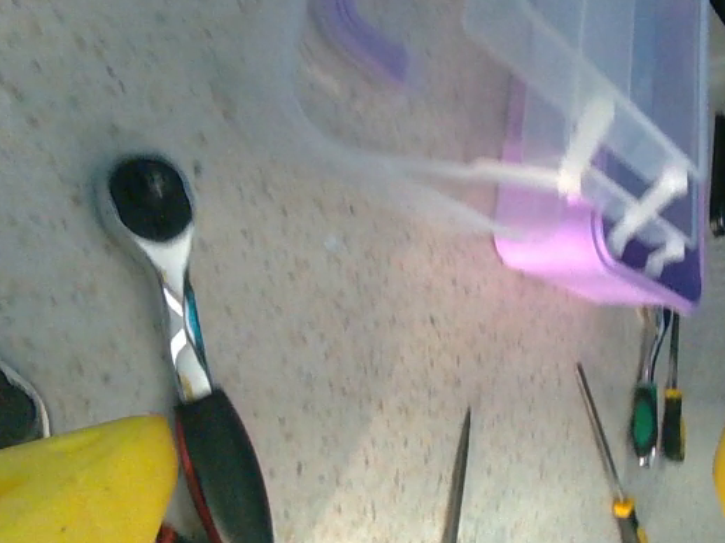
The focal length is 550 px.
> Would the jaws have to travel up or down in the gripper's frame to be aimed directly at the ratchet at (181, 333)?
down
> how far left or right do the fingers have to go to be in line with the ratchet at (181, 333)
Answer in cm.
left: 8.8 cm
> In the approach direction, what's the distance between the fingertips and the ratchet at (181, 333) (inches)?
~3.1 in
